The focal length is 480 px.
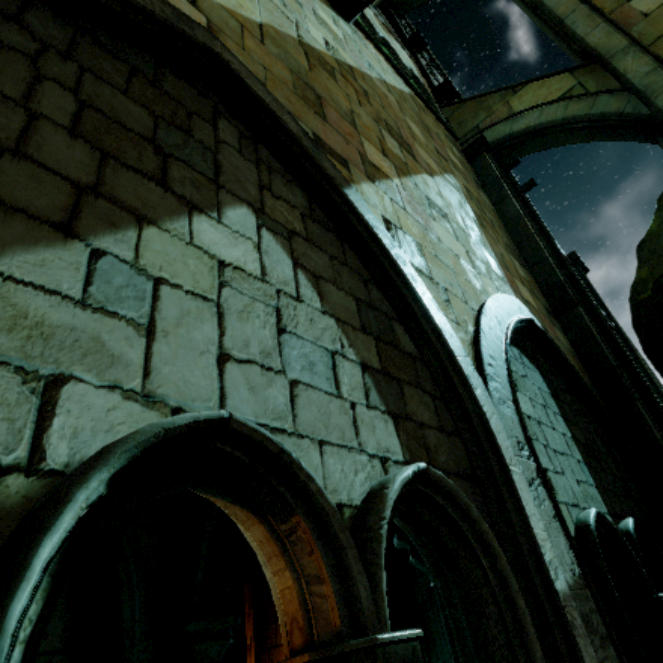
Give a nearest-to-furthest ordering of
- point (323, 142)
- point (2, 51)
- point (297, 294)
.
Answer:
1. point (2, 51)
2. point (297, 294)
3. point (323, 142)

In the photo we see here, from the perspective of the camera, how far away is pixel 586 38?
8.37 m

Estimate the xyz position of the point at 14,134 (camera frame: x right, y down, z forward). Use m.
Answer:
(-0.95, -0.60, 1.51)

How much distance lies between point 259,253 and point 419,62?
12.6 meters

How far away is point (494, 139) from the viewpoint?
30.4 feet

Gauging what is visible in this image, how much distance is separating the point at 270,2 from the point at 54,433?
4.63m

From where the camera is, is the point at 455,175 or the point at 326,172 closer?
the point at 326,172

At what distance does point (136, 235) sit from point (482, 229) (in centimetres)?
563

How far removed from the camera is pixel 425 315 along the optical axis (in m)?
2.87

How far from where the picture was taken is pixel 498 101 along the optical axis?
9621 millimetres

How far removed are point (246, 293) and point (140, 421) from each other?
0.74 metres

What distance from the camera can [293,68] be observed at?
150 inches

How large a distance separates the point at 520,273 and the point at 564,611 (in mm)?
5475

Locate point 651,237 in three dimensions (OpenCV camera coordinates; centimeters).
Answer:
(411, -121, 578)

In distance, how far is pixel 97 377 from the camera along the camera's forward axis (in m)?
1.31

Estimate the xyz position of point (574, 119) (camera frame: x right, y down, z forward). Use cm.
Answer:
(439, -382, 813)

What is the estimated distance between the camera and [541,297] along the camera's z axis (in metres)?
7.16

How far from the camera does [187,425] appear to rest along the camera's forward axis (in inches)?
49.6

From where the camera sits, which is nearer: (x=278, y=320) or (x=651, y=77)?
(x=278, y=320)

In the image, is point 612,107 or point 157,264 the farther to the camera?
point 612,107

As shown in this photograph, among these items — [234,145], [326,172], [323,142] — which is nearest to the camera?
[234,145]

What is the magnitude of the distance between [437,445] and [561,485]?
5.38ft

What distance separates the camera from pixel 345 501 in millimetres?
1727
